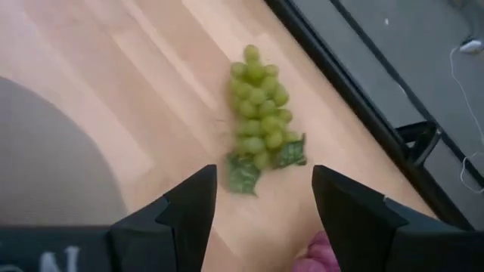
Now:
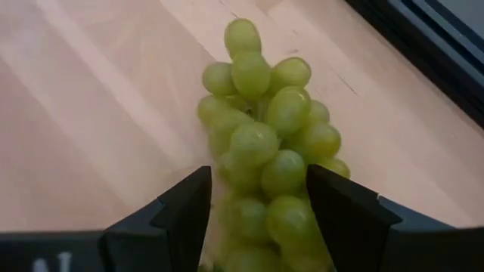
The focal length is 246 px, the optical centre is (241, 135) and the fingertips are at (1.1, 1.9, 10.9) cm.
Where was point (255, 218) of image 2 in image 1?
[255, 127]
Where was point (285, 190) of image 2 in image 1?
[269, 113]
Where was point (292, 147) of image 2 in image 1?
[271, 98]
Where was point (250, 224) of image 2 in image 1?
[252, 129]
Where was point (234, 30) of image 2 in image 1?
[249, 50]
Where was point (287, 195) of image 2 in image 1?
[270, 115]
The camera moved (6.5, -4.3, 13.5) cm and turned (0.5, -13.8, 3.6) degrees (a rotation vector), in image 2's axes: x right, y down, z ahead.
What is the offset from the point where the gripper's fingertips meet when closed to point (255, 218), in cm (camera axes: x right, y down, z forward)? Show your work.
Match in image 1: (255, 127)
Lens distortion: small
With the camera's turn undone = (255, 127) rotated by (-0.5, 13.8, -3.6) degrees = (316, 126)
Parallax in y = 126 − 218 = -92 px
Pixels from centre = 126 − 135 = -9 px
Depth = (focal length × move down − pixels from centre × move ahead) / parallax = (246 × (-4.3) − (-9) × 13.5) / (-92) = (-1057.8 − (-121.5)) / (-92) = -936.3 / (-92) = 10.2 cm
Right of the camera = (x − centre x) × depth / focal length = (255 − 241) × 10.2 / 246 = 0.6 cm
Down from the camera = (y − centre y) × depth / focal length = (218 − 135) × 10.2 / 246 = 3.4 cm
From the fingertips = (right, down, depth) − fingertips = (0.6, 3.4, 10.2) − (1.1, 1.9, 10.9) = (-0.5, 1.5, -0.7) cm
Between the fingers? maybe
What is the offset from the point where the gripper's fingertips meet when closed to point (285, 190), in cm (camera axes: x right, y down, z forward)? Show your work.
Match in image 1: (269, 113)
Lens distortion: small
With the camera's turn undone = (269, 113) rotated by (-0.5, 13.8, -3.6) degrees = (330, 110)
Parallax in y = 110 − 190 = -80 px
Pixels from centre = 110 − 135 = -25 px
Depth = (focal length × move down − pixels from centre × move ahead) / parallax = (246 × (-4.3) − (-25) × 13.5) / (-80) = (-1057.8 − (-337.5)) / (-80) = -720.3 / (-80) = 9.0 cm
Right of the camera = (x − centre x) × depth / focal length = (285 − 241) × 9.0 / 246 = 1.6 cm
Down from the camera = (y − centre y) × depth / focal length = (190 − 135) × 9.0 / 246 = 2.0 cm
From the fingertips = (right, down, depth) − fingertips = (1.6, 2.0, 9.0) − (1.1, 1.9, 10.9) = (0.5, 0.1, -1.9) cm
Between the fingers? yes
